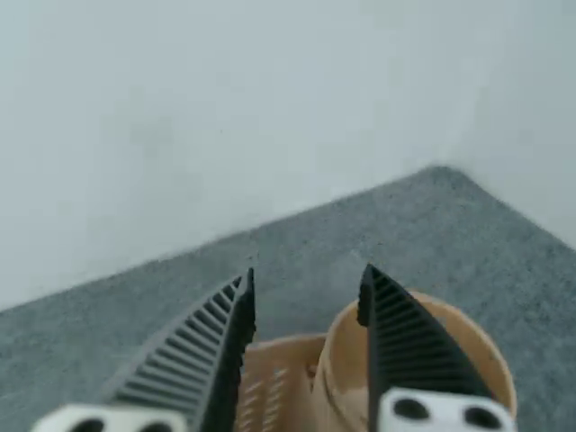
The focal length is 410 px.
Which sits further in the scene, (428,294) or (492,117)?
(492,117)

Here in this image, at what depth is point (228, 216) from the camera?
47.0cm

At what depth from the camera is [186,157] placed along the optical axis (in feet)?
1.281

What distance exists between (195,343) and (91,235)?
32.9 cm

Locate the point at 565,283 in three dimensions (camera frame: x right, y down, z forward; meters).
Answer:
(0.339, 0.081, 0.495)

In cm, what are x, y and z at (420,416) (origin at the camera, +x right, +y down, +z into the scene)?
(2.4, 3.6, 7.4)

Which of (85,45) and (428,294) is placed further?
(428,294)

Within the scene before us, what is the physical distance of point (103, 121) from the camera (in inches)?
12.75

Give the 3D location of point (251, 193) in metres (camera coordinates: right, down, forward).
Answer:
(-0.041, -0.028, 0.469)

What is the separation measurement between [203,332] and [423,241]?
0.466 meters

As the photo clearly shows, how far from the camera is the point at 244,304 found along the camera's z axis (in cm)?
11.6

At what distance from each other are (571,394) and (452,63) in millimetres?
401

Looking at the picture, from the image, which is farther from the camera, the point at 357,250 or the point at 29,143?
the point at 357,250

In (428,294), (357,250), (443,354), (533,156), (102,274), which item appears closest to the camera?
(443,354)

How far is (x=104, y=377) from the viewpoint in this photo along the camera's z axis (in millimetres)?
340

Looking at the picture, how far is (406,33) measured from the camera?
0.454 m

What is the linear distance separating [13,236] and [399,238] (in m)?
0.413

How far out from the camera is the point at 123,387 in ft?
0.266

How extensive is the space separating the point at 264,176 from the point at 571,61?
1.276 ft

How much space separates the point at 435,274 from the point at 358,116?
0.685 ft

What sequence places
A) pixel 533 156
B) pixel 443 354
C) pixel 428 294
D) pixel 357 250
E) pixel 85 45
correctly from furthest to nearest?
1. pixel 533 156
2. pixel 357 250
3. pixel 428 294
4. pixel 85 45
5. pixel 443 354

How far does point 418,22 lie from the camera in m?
0.455

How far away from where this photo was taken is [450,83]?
55.4 centimetres
